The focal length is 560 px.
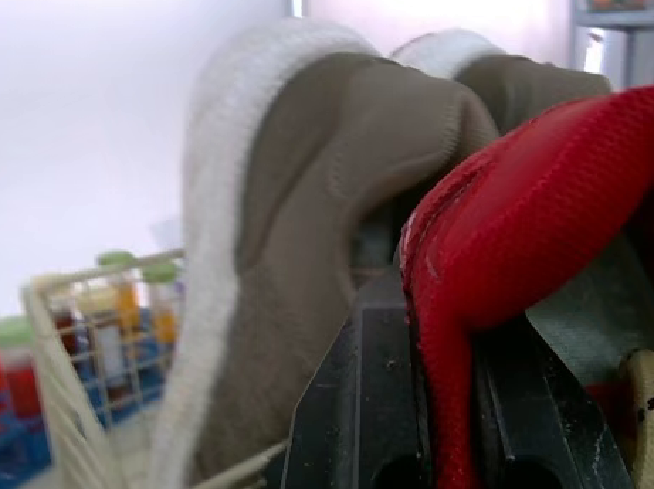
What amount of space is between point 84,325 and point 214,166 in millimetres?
376

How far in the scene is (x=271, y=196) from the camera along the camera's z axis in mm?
170

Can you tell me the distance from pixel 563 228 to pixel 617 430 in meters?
0.04

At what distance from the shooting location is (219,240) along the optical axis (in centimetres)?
18.7

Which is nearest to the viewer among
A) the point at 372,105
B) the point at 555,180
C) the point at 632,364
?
the point at 555,180

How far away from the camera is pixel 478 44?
0.22 meters

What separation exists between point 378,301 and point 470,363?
1.5cm

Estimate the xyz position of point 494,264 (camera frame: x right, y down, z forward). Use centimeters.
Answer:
(1.8, 0.2, 6.0)

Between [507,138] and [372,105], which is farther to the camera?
[372,105]

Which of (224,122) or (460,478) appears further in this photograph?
(224,122)

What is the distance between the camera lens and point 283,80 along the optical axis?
176 mm

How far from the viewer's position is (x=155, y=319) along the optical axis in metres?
0.55

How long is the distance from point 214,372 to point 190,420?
21mm

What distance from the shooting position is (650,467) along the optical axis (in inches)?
2.65

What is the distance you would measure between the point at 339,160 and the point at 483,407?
0.10 m

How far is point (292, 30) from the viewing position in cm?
19.7

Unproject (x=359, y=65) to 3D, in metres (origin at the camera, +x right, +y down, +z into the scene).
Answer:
(0.010, -0.054, 0.170)

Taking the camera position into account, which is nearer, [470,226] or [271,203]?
[470,226]

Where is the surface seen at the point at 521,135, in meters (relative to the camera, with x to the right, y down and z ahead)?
(0.025, -0.014, 0.070)

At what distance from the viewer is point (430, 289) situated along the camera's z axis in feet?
0.22

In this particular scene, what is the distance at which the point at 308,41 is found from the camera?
0.19 m

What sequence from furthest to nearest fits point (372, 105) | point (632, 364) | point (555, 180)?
point (372, 105)
point (632, 364)
point (555, 180)

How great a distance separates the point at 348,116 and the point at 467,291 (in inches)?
4.20
